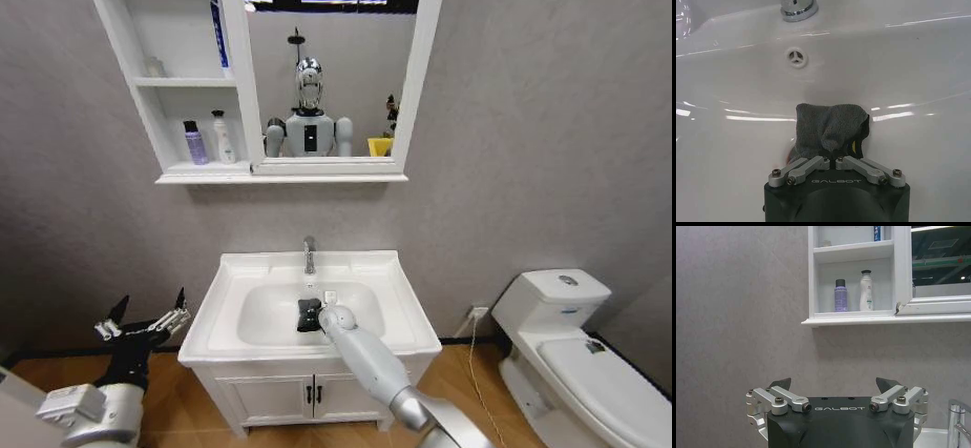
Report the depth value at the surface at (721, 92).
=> 26.8cm
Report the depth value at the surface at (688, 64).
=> 25.1cm
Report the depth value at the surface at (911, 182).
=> 20.6cm
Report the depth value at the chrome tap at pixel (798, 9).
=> 21.8cm
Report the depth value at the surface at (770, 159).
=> 25.9cm
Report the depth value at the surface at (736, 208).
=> 23.7cm
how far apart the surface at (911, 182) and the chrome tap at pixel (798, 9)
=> 24.7cm
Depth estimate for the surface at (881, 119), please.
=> 23.9cm
